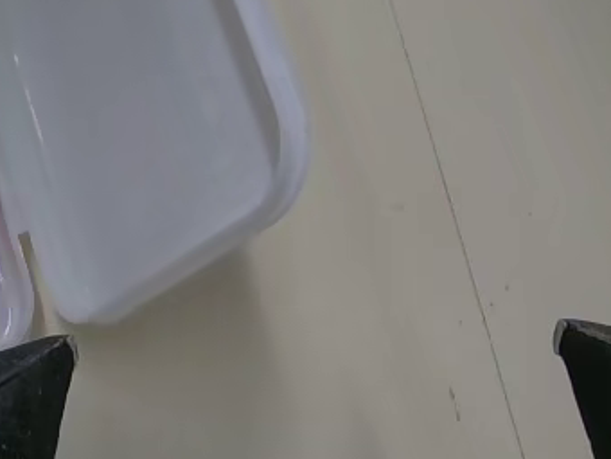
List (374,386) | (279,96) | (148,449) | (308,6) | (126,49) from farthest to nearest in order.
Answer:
(308,6)
(374,386)
(148,449)
(126,49)
(279,96)

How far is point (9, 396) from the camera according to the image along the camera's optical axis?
0.075 metres

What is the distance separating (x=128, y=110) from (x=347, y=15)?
0.156 meters

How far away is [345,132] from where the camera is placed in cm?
27.2

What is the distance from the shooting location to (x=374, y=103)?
0.284 metres

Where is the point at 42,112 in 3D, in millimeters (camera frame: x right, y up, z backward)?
(-71, 32, -188)

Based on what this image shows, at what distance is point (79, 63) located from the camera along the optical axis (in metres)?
0.176

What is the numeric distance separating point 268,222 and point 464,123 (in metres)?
0.183

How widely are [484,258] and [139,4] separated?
0.561 feet

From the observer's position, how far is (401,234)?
10.42 inches

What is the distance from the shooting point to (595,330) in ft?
0.320

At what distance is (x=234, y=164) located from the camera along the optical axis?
0.143 m

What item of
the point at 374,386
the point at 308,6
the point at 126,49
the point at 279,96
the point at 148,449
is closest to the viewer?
the point at 279,96

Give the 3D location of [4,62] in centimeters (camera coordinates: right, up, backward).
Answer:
(-8.6, 4.8, -19.9)

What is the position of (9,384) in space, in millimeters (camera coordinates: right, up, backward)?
(-33, -17, -75)

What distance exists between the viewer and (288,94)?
136 mm

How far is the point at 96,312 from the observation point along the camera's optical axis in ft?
0.563

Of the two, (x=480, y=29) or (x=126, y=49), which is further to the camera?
(x=480, y=29)

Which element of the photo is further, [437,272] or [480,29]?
[480,29]

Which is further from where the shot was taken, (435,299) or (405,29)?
(405,29)

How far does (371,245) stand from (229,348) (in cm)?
6.9

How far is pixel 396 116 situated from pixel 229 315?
0.114m

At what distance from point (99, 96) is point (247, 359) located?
9.1 cm
